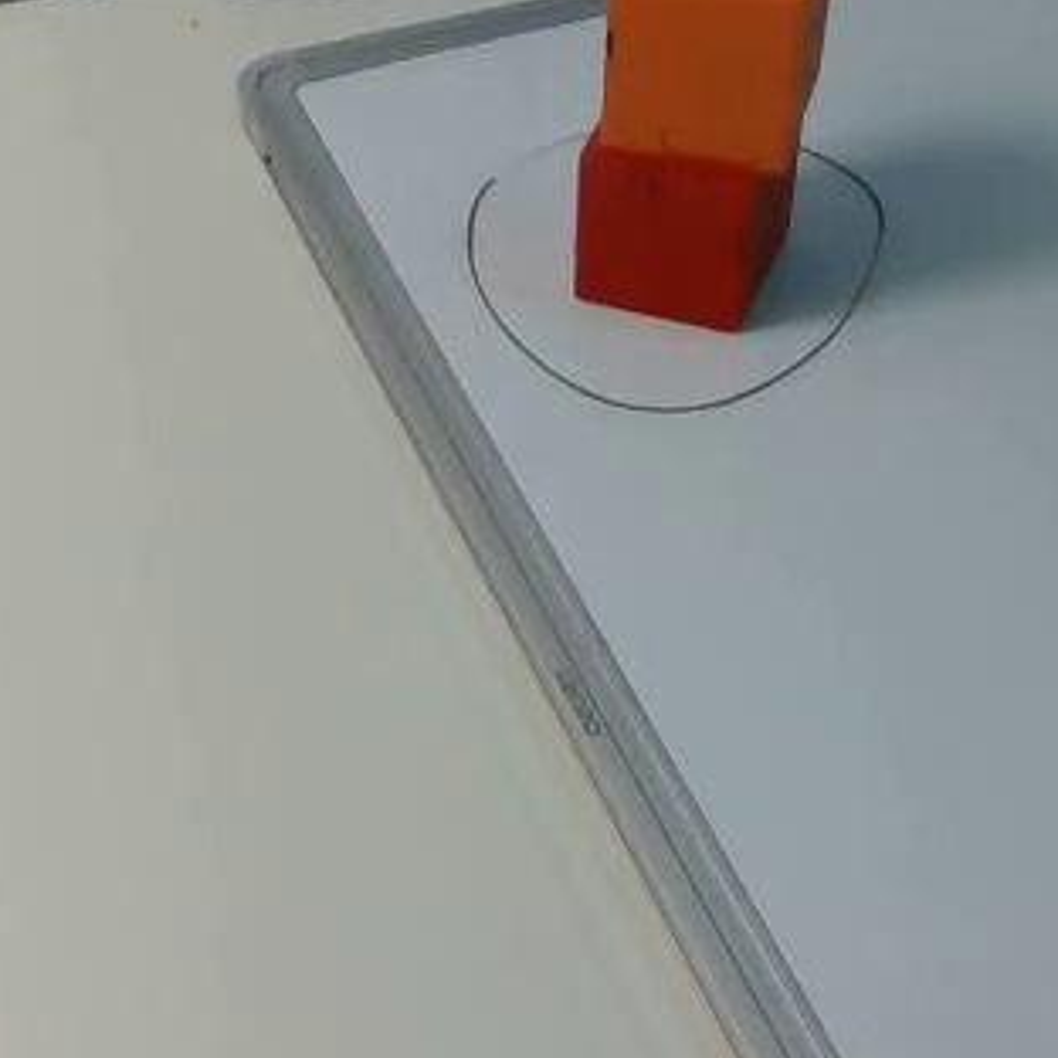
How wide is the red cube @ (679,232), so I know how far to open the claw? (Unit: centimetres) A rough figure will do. 6
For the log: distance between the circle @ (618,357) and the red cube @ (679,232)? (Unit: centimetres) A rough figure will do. 4
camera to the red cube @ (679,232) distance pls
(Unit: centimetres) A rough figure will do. 57
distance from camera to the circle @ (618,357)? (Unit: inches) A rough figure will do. 23
